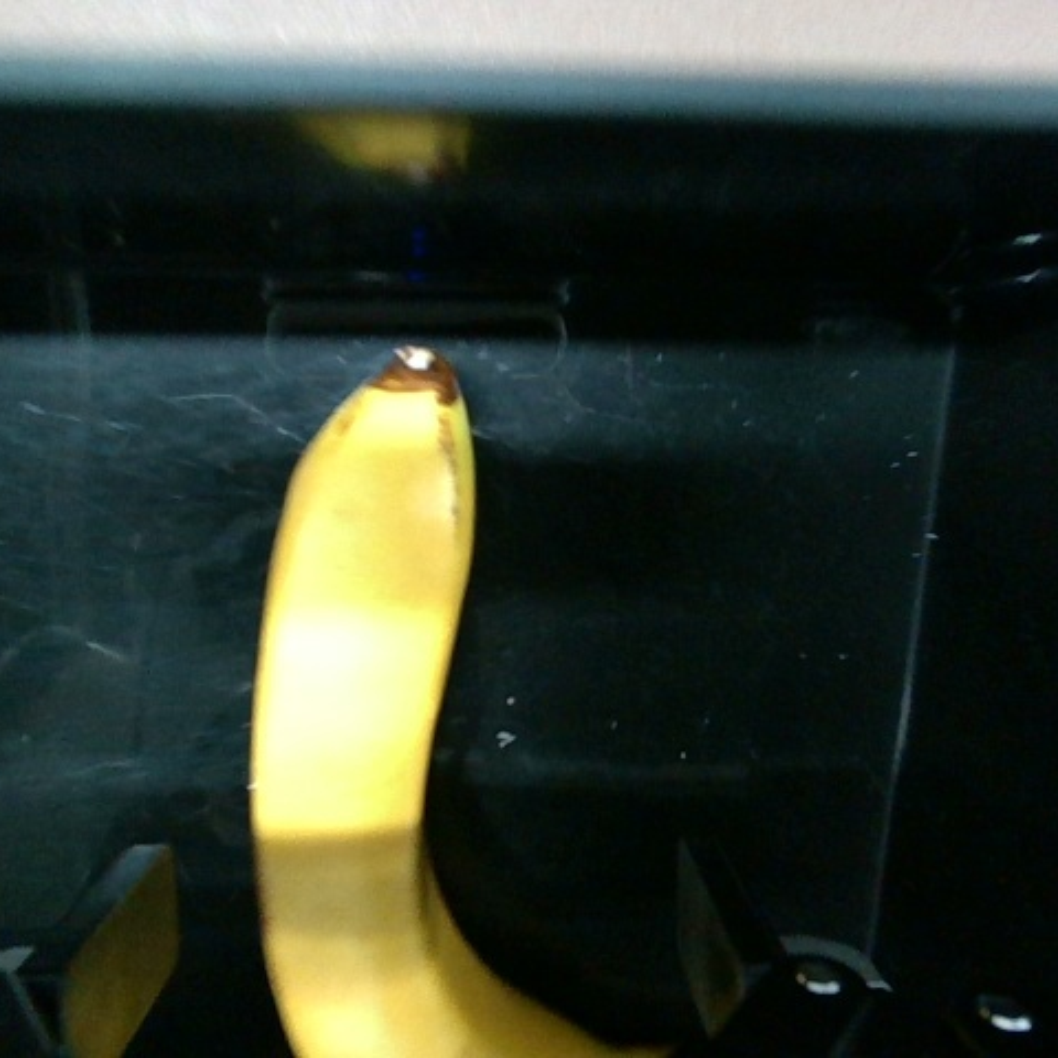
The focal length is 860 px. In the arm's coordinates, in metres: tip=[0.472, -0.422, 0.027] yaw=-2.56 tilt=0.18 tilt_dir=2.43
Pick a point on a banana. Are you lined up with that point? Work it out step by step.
Banana: pixel (358, 730)
Going straight down, the gripper lands at: (431, 853)
Offset right in the image ≈ -0.012 m
Offset up in the image ≈ 0.028 m
Image right, in the arm's axes = (cos(yaw), sin(yaw)) = (cos(-2.56), sin(-2.56)) = (-0.836, -0.549)
Image up, in the arm's axes = (-sin(yaw), cos(yaw)) = (0.549, -0.836)
Move = offset right × image right + offset up × image up = -0.012 × (-0.836, -0.549) + 0.028 × (0.549, -0.836) = (0.025, -0.017) m
Goal = tip + move = (0.472, -0.422) + (0.025, -0.017) = (0.497, -0.439) m
Distance to move = √(0.025² + (-0.017)²) = 0.030 m
Lined up (within 0.02 m)? 0.030 ≥ 0.02, so no
